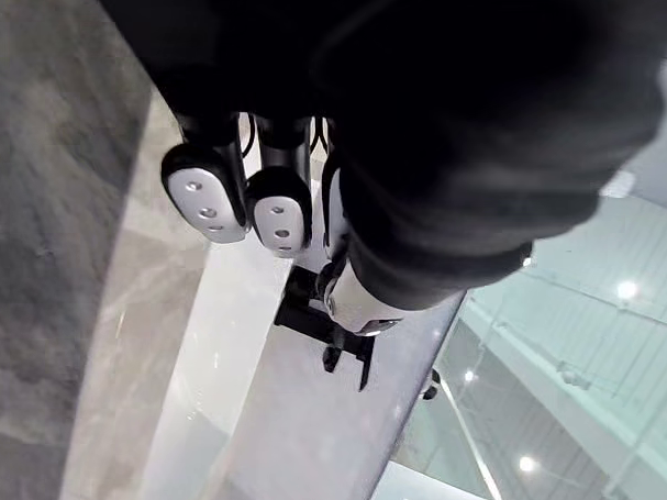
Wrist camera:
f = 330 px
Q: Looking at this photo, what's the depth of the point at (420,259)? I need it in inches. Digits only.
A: 2.7
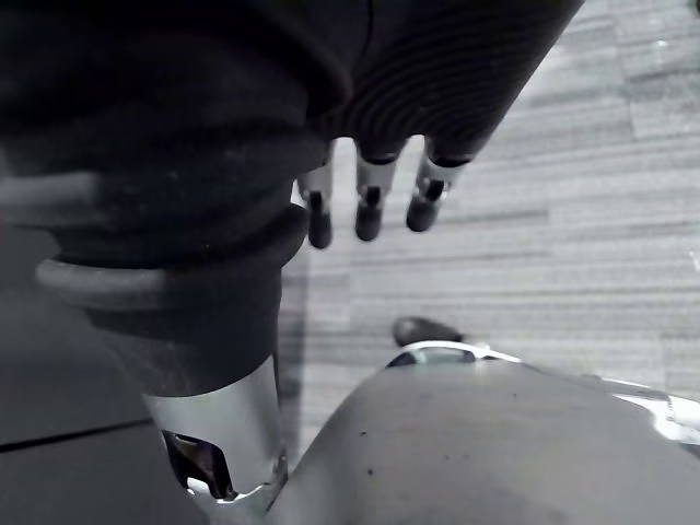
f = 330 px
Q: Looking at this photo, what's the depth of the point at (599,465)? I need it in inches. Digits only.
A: 3.6
